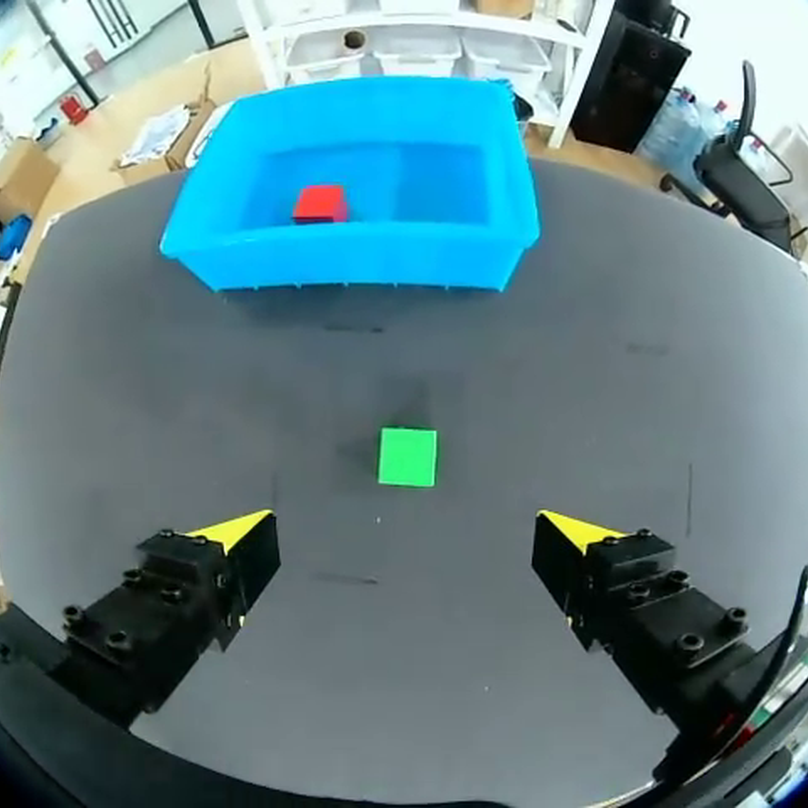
From this photo, how wide is the green cube located at (408, 457)?
[A] 1.2 inches [B] 0.6 inches
A
Determine whether the green cube located at (408, 457) or the tabletop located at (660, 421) is closer to the camera.
[A] the tabletop [B] the green cube
B
Taking depth into account, what's the distance between the red cube located at (320, 202) and the blue box located at (352, 263)?
[A] 0.4 inches [B] 1.2 inches [C] 2.3 inches [D] 0.7 inches
C
How far apart are the green cube located at (408, 457) and the tabletop in real space, point to point?
[A] 29.4 inches [B] 7.2 inches [C] 14.5 inches
B
